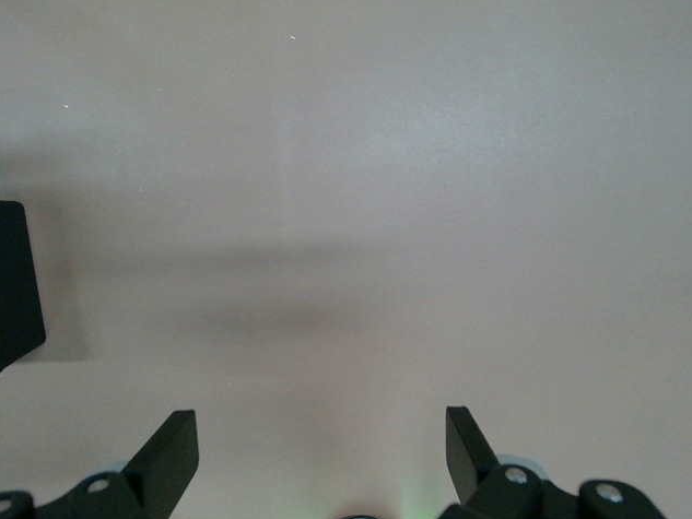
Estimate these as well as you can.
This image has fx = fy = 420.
Where along the depth axis is the spot at x=248, y=59, counting from the camera?
57.0 centimetres

Where along the depth axis is the spot at x=113, y=365, counting from the camera?
66.4 centimetres

Between the spot at x=177, y=281 and the spot at x=613, y=485, which is nearer the lens?
the spot at x=613, y=485

Which is nearer to us in this shot, the spot at x=363, y=167 or the spot at x=465, y=480?
the spot at x=465, y=480

Depth to the spot at x=153, y=379, please.
66.4 centimetres

